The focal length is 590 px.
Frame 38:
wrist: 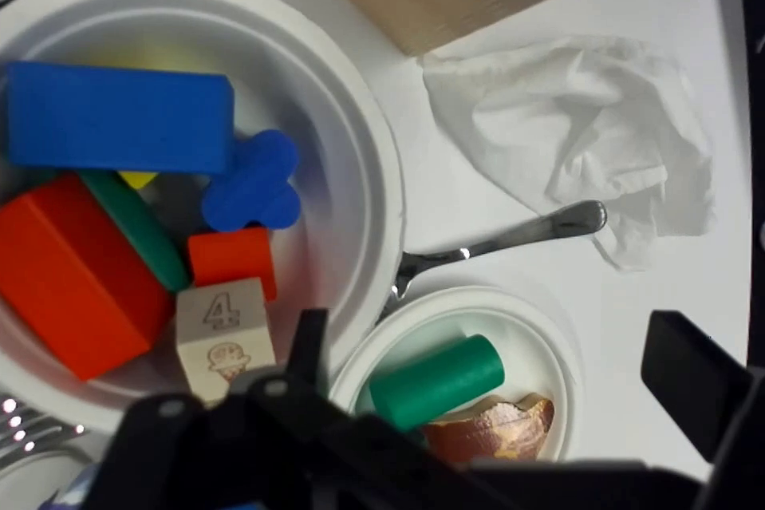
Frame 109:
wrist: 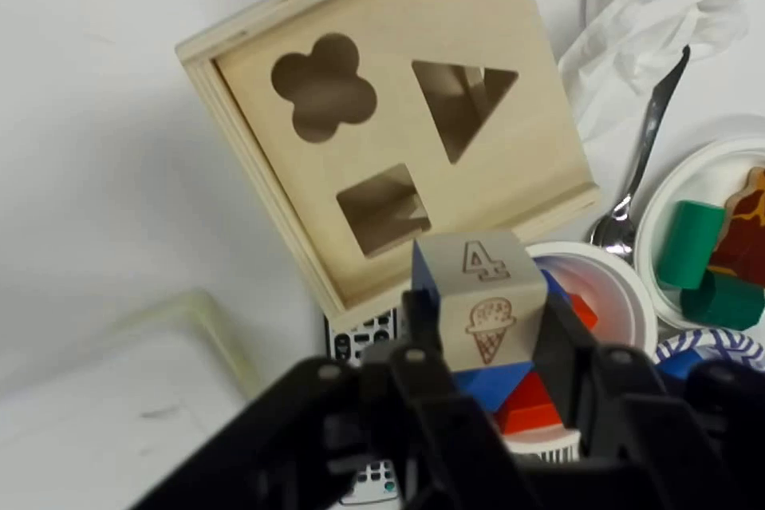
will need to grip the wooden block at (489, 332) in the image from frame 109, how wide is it 3.0 cm.
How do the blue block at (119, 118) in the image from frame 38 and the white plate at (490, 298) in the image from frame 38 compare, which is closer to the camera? The blue block.
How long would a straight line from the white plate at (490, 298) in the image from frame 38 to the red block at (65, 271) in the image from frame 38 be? 19.2 cm.
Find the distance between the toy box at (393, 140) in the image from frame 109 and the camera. 26.5 cm.
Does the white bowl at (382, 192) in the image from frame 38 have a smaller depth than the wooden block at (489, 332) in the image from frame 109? No.
